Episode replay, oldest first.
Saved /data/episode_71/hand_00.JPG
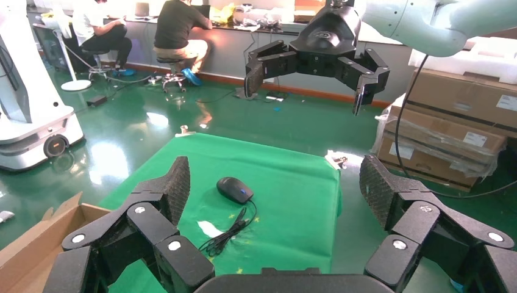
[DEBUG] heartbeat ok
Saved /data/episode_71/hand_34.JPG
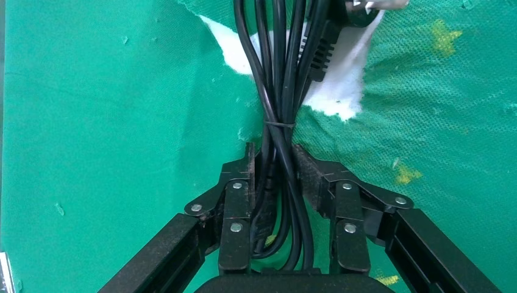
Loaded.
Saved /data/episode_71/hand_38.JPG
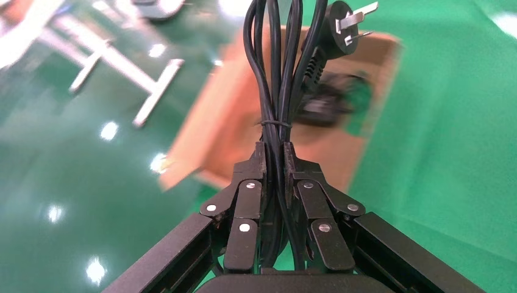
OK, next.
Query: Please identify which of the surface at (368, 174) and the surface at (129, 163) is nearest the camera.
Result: The surface at (368, 174)
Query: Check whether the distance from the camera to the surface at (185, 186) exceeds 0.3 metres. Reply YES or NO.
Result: YES
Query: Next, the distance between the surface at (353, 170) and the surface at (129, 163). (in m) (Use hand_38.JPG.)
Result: 0.38 metres
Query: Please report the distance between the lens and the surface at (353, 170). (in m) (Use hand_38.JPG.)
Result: 0.32 metres
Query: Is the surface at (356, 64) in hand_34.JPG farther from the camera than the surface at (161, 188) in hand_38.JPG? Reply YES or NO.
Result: NO
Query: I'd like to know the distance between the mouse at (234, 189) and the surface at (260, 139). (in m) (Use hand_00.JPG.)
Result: 1.49 metres
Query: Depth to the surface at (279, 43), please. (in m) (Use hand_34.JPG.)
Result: 0.13 metres
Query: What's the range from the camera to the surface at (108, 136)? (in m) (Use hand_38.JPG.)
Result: 0.53 metres
